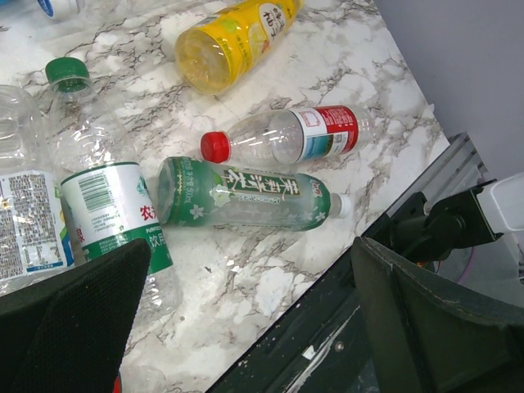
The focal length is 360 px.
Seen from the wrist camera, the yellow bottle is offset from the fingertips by 1.3 inches left.
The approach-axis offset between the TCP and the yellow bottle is 9.8 inches.
